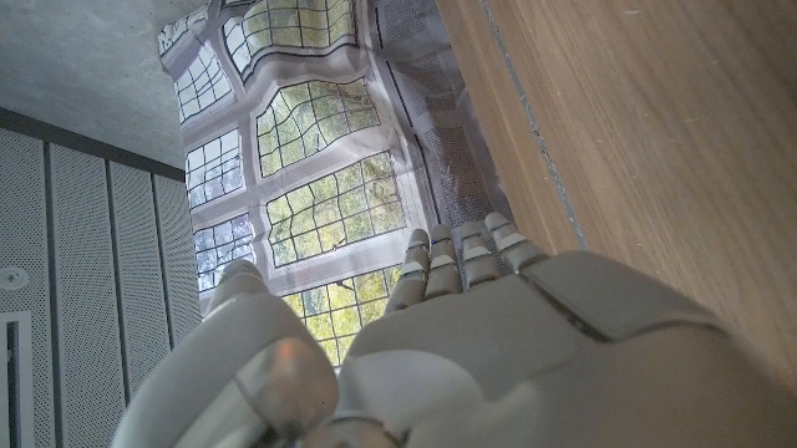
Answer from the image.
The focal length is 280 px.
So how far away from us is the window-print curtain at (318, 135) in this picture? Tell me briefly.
Its depth is about 64.3 cm.

